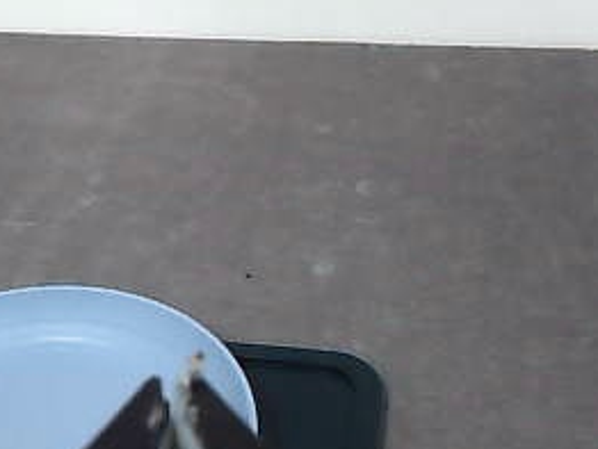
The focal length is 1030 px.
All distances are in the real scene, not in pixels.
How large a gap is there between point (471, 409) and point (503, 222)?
152mm

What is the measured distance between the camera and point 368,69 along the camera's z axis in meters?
0.752

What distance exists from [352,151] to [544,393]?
0.735 ft

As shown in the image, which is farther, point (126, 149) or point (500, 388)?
point (126, 149)

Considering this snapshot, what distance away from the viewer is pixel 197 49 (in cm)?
78.3

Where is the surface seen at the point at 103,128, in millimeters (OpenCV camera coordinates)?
(-132, -65, 686)

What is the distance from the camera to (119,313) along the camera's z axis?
494mm

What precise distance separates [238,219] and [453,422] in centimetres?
18.6

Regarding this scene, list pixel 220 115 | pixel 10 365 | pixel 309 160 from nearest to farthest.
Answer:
pixel 10 365 < pixel 309 160 < pixel 220 115

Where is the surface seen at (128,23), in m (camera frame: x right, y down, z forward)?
(-0.134, -0.160, 0.803)

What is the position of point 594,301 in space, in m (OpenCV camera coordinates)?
(0.148, 0.039, 0.547)

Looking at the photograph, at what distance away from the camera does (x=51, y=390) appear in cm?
47.1

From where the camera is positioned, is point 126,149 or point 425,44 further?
point 425,44

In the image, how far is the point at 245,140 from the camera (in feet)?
2.215

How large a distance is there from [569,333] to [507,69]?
278 mm

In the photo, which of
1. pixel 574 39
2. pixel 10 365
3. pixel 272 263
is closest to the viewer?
pixel 10 365

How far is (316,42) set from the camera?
2.587 ft

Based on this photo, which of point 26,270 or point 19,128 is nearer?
point 26,270

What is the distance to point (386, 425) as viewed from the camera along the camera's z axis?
474mm

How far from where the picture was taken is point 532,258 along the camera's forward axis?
1.887ft

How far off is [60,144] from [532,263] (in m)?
0.307

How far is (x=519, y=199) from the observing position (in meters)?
0.620

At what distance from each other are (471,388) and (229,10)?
15.93 inches
